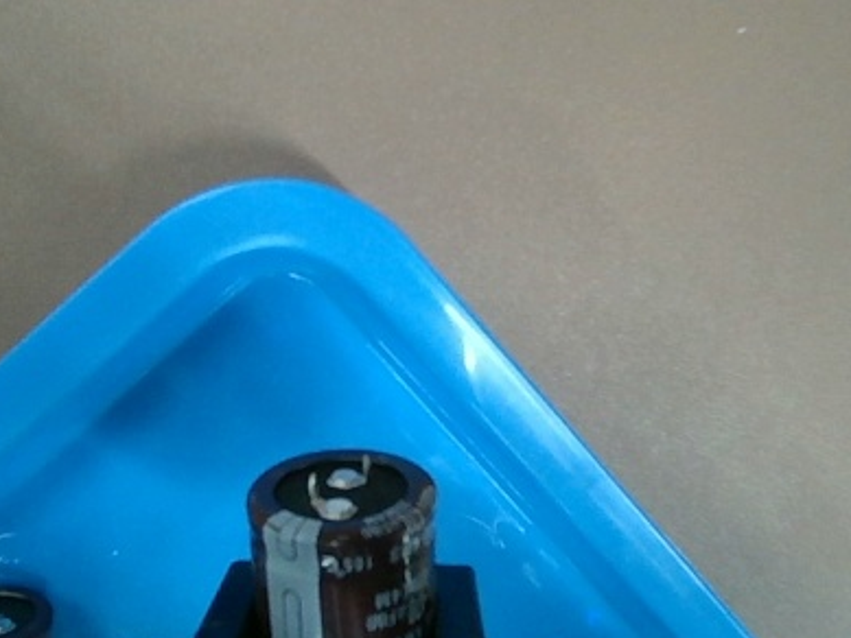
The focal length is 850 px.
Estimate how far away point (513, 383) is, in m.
0.179
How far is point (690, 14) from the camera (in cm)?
19.7
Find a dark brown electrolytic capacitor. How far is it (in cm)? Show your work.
Pixel: (348, 621)
Endpoints: (265, 617), (436, 617)
Span in pixels = 436 - 265 = 171 px
Real span: about 2.7 cm
Distance from the camera = focal length * real span / span in pixels = 850 * 2.7 / 171 = 13.4 cm
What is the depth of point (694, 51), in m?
0.199
